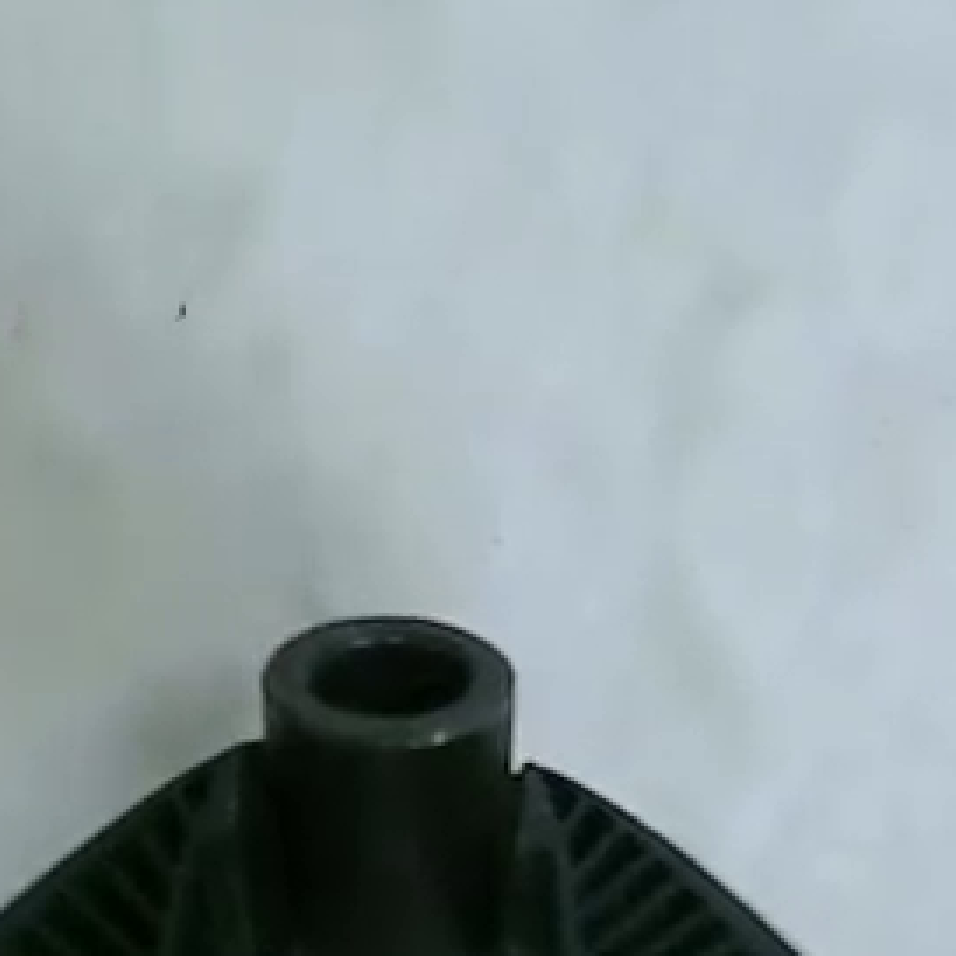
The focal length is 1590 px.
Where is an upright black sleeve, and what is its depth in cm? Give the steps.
Pixel: (383, 856)
Edges: (284, 871), (511, 860)
Span in the image = √((511 - 284)² + (871 - 860)²) = 227 px
Physical span ≈ 1.7 cm
Depth = focal length · physical span / span in the image = 1590 · 1.7 / 227 = 11.9 cm
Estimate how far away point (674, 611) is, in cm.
14.1
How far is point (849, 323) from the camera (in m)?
0.136
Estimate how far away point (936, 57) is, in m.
0.132
